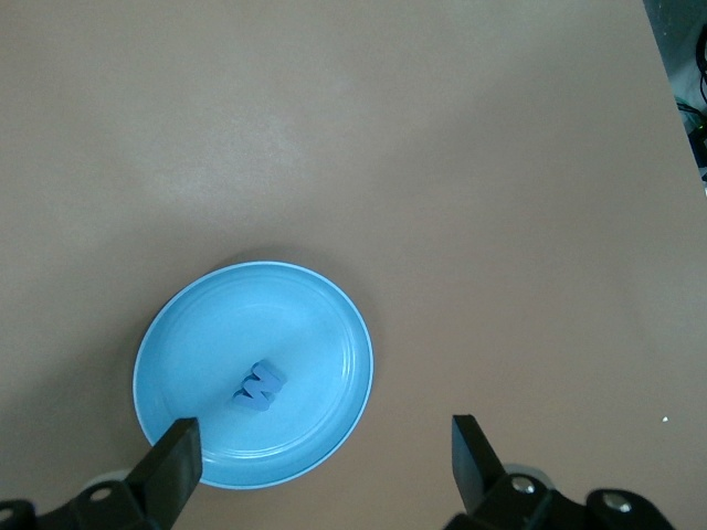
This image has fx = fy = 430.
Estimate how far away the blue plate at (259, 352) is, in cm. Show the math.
Real span ≈ 19.5 cm
Opposite edges: (166, 305), (343, 440)
Span in the image = √((343 - 166)² + (440 - 305)²) = 223 px
Depth = focal length × real span / span in the image = 430 × 19.5 / 223 = 37.6 cm
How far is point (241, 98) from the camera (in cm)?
35.3
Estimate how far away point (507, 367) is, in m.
0.469
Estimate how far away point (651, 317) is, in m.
0.533
